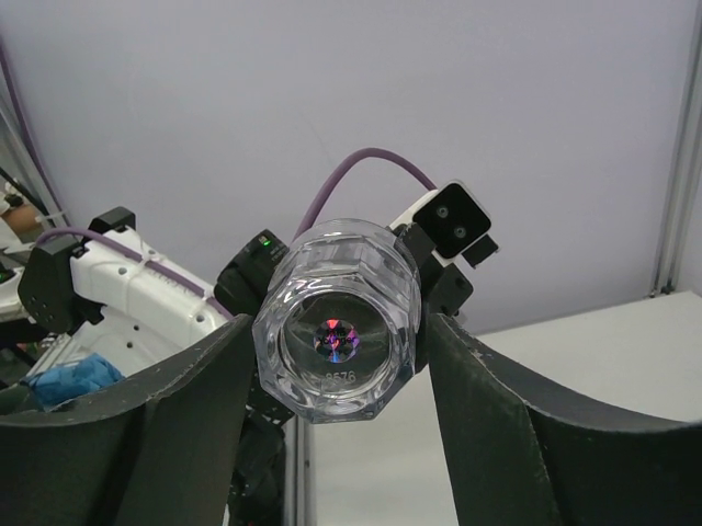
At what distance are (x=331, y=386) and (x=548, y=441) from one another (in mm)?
76

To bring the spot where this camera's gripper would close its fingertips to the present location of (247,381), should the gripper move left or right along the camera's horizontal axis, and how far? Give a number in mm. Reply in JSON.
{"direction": "left", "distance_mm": 30}

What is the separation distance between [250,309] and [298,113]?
40.8cm

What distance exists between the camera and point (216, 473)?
10.7 centimetres

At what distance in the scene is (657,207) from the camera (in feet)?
2.485

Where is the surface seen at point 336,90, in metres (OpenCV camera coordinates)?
(-0.021, -0.256, 0.621)

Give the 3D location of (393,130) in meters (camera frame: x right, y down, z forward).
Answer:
(0.065, -0.208, 0.655)

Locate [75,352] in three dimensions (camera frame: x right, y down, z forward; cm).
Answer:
(-57.4, 17.8, 88.6)

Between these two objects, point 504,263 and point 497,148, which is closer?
point 497,148

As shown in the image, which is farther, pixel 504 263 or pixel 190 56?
pixel 504 263

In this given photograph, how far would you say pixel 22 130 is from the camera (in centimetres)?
60.2

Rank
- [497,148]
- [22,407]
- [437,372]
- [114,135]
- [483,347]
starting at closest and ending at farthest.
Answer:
[483,347], [437,372], [114,135], [497,148], [22,407]

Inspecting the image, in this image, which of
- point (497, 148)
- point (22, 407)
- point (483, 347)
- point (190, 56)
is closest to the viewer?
point (483, 347)

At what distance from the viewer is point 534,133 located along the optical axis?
26.60 inches

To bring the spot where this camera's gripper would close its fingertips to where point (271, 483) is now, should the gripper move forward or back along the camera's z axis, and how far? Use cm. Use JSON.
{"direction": "forward", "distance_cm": 38.6}

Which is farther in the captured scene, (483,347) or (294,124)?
(294,124)

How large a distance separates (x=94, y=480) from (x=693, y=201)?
3.032 feet

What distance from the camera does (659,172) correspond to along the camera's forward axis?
2.382ft

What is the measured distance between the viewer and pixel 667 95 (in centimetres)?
66.6

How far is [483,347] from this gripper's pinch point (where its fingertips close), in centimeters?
5.3

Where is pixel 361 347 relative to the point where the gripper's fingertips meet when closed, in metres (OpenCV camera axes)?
(0.007, 0.004, -0.022)

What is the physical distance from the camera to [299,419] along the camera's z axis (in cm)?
68.4

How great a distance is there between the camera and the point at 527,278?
0.803 m

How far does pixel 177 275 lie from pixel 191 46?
1.196 feet

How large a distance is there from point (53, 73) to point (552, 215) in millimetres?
795

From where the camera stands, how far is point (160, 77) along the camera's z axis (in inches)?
23.32

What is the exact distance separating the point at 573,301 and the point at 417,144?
1.493 feet
